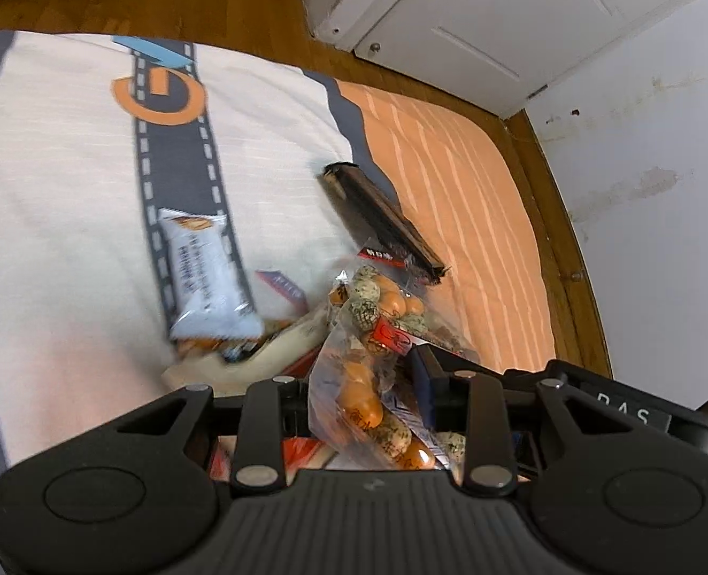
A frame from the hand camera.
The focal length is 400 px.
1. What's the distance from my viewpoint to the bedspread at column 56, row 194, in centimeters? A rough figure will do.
approx. 20 centimeters
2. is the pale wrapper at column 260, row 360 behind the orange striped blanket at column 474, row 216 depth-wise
no
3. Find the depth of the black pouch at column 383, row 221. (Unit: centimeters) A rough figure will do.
approx. 31 centimeters
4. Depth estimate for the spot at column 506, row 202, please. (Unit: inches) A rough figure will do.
approx. 18 inches
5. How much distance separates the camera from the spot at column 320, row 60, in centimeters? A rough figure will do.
approx. 106 centimeters
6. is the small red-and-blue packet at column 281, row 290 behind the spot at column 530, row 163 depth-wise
no
